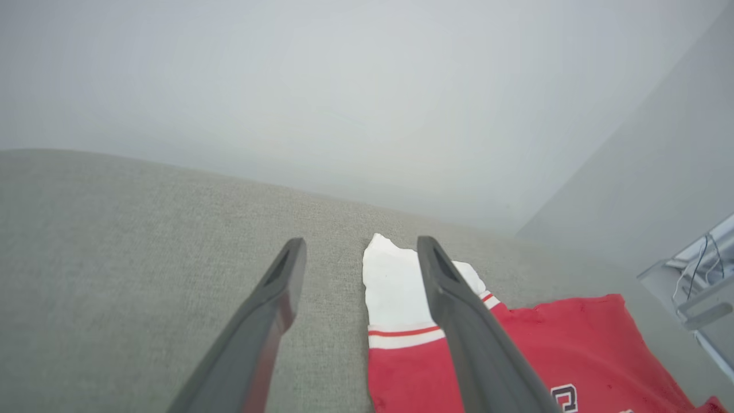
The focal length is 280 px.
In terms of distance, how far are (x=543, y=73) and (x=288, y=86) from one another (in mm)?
445

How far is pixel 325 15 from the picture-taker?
38.8 cm

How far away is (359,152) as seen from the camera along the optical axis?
1.786ft

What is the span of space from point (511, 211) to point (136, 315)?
2.507ft

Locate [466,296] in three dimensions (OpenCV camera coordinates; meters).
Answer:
(0.027, 0.021, 0.077)

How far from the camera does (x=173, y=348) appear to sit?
18.2cm

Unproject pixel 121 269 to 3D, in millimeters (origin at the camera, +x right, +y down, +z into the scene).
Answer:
(-189, 39, 209)

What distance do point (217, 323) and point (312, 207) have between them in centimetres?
17.7

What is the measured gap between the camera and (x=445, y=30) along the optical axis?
422 mm

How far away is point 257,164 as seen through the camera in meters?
0.529

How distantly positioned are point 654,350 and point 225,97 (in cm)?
75.8

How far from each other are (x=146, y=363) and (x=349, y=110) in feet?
1.433

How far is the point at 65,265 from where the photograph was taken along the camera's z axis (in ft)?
0.645

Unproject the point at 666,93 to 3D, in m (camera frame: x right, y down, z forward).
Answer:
(0.629, -0.263, 0.552)

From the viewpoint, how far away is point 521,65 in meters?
0.474

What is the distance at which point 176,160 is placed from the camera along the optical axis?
0.498 m

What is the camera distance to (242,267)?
0.805 ft

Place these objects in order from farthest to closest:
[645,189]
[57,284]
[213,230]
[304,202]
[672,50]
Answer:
[645,189] > [672,50] > [304,202] > [213,230] > [57,284]

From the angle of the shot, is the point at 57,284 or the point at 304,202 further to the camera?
the point at 304,202

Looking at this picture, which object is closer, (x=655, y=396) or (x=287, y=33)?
(x=655, y=396)

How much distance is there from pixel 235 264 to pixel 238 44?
0.336m

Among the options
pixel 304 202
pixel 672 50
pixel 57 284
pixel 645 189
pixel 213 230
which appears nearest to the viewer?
pixel 57 284

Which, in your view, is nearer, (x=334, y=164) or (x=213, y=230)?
(x=213, y=230)
